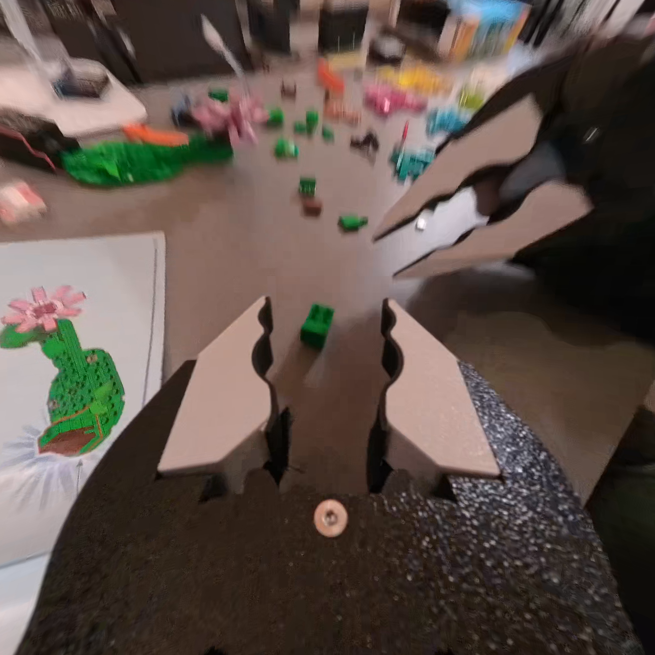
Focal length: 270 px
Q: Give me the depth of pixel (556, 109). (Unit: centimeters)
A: 14.5 cm
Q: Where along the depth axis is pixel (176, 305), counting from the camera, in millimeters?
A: 189 mm
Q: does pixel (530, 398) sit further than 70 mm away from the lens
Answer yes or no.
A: Yes
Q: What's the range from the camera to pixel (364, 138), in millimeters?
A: 346 mm
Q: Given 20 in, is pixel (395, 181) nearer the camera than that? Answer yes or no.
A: Yes
